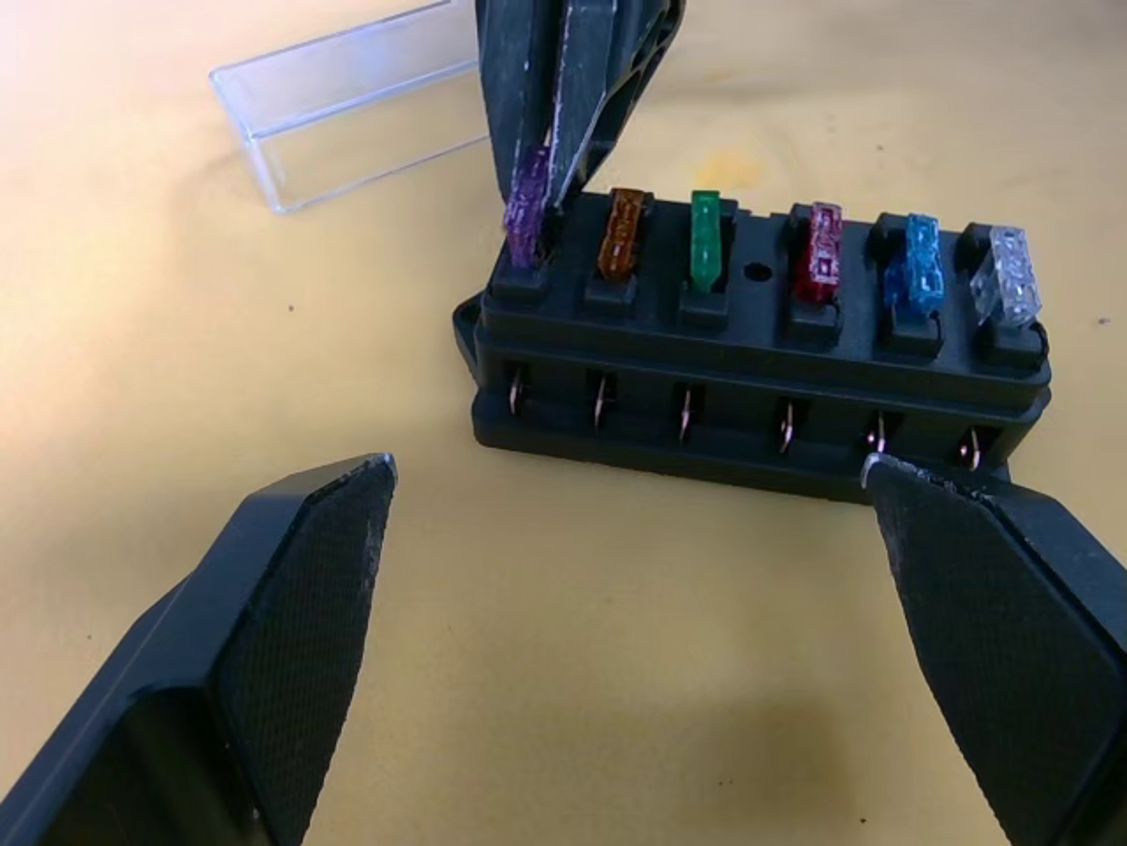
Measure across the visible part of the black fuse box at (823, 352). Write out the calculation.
Real span ~ 10.5 cm
Endpoints: (455, 316), (1050, 375)
Apparent span = sqrt((1050 - 455)**2 + (375 - 316)**2) = 598 px
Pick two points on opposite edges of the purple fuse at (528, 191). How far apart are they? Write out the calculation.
Real span ~ 1.9 cm
Endpoints: (516, 268), (536, 148)
Apparent span = sqrt((536 - 516)**2 + (268 - 148)**2) = 122 px
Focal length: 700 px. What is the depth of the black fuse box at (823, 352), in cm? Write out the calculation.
Distance from the camera = focal length * real span / apparent span = 700 * 10.5 / 598 = 12.3 cm
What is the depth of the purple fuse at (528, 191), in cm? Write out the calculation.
Distance from the camera = focal length * real span / apparent span = 700 * 1.9 / 122 = 10.9 cm
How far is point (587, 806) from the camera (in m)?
0.099
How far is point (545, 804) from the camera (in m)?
0.099
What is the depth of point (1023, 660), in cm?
6.7
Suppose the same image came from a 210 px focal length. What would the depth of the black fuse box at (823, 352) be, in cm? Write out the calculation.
Distance from the camera = focal length * real span / apparent span = 210 * 10.5 / 598 = 3.7 cm
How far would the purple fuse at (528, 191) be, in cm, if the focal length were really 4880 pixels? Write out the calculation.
Distance from the camera = focal length * real span / apparent span = 4880 * 1.9 / 122 = 76.0 cm
